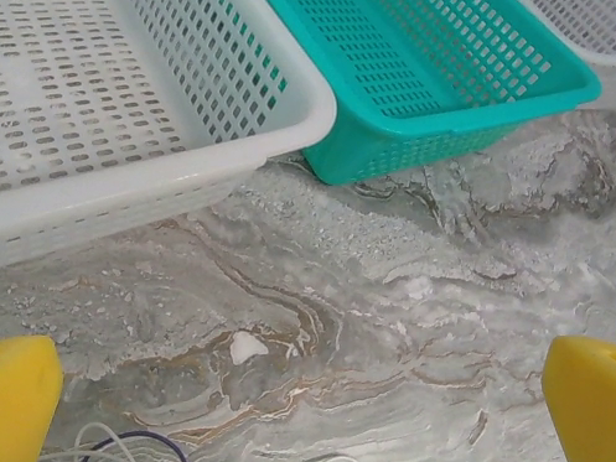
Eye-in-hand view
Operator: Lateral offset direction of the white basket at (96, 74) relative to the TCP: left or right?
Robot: left
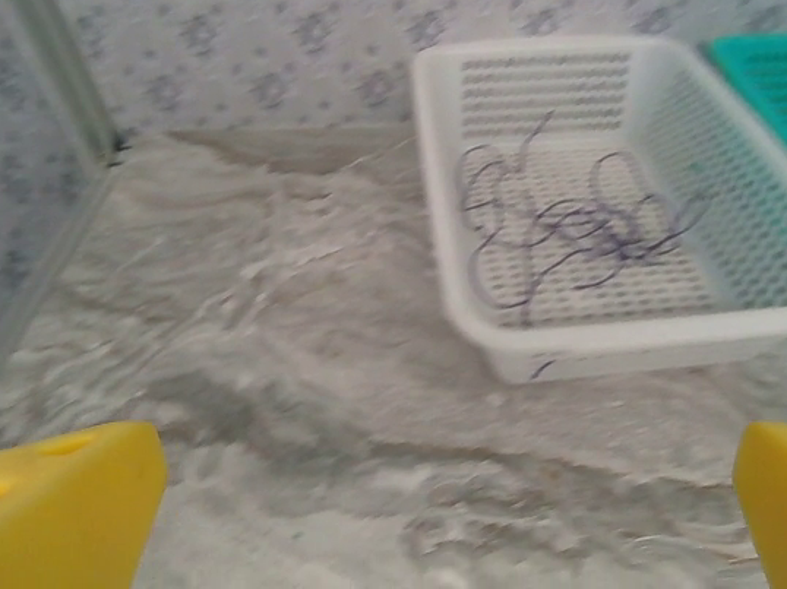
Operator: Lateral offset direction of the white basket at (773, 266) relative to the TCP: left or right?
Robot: right
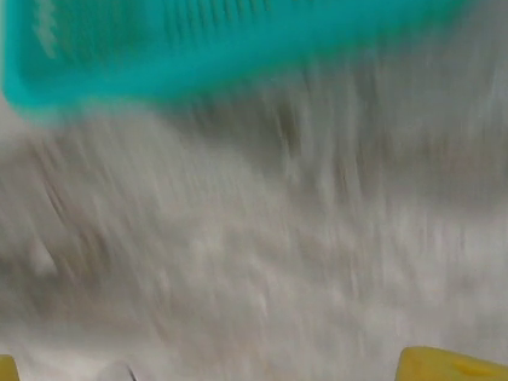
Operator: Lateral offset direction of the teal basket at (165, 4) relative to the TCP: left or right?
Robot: left
